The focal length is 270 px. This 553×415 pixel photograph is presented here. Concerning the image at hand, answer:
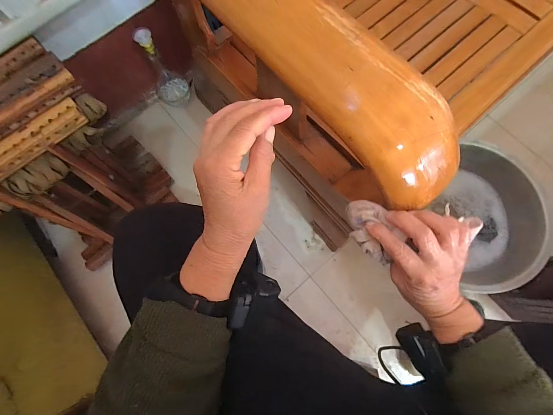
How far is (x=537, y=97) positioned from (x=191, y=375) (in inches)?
54.83

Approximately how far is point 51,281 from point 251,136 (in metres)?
0.79

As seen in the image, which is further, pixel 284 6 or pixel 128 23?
pixel 128 23

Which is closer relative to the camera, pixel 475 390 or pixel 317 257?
pixel 475 390

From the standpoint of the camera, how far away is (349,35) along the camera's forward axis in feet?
1.02

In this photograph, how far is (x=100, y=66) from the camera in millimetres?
804

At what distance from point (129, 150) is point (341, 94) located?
84.4 centimetres

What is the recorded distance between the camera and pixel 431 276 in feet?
0.97

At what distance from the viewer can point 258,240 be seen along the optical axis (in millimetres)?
839

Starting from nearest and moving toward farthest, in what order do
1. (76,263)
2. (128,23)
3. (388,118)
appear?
(388,118)
(128,23)
(76,263)

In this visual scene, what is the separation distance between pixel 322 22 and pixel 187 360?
386 millimetres

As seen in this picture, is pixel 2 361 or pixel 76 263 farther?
pixel 76 263

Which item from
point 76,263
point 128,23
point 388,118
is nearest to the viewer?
point 388,118

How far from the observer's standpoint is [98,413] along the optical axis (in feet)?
0.81

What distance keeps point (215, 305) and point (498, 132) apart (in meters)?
1.13

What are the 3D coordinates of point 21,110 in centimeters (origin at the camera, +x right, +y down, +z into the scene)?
(-52.4, -19.9, 56.4)

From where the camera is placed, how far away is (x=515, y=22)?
609 mm

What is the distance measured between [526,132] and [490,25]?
657 mm

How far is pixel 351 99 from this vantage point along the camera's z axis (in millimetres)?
293

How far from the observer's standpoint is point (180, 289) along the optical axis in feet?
0.83

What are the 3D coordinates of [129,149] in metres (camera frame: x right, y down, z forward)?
(-0.494, -0.194, 0.919)

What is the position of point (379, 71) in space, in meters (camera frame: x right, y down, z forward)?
(0.112, -0.147, 0.297)

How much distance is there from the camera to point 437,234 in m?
0.29
